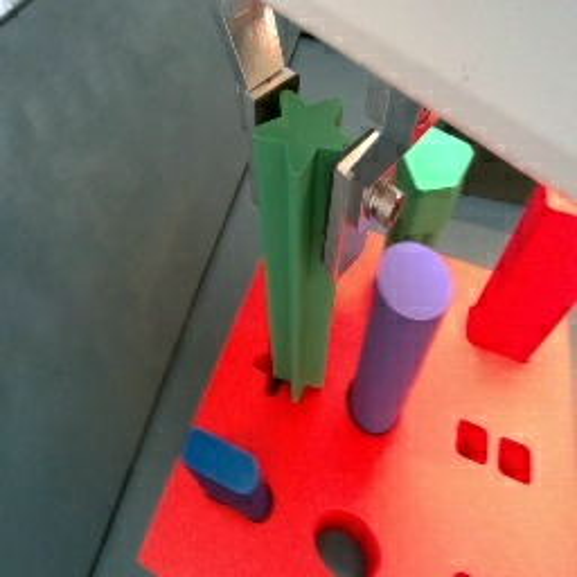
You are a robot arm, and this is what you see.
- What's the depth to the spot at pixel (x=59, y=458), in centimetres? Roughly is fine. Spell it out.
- twenty-four centimetres
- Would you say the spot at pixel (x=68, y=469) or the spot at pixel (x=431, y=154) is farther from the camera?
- the spot at pixel (x=68, y=469)
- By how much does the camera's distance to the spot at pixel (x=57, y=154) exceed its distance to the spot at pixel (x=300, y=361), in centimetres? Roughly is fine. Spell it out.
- seven centimetres
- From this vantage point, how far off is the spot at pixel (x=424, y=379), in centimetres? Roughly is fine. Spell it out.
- twenty-four centimetres
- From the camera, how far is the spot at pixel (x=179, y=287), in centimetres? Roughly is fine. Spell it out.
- thirty-two centimetres
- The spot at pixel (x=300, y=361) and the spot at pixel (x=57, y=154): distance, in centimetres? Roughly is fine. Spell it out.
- twenty-three centimetres
